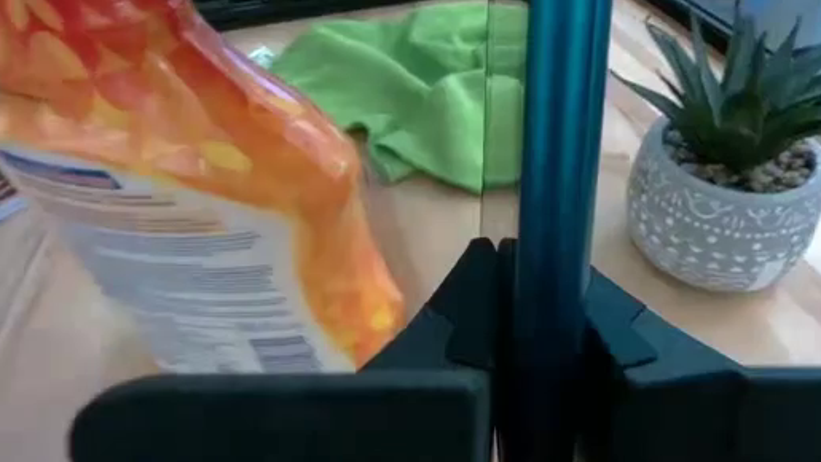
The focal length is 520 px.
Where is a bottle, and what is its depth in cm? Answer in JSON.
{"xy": [187, 166], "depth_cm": 15.1}
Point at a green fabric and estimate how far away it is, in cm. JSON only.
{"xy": [389, 72], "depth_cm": 42.7}
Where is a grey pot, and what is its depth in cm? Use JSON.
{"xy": [726, 236], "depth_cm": 23.9}
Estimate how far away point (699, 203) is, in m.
0.24
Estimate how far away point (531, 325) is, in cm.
6.6
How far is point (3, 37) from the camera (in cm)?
13.4
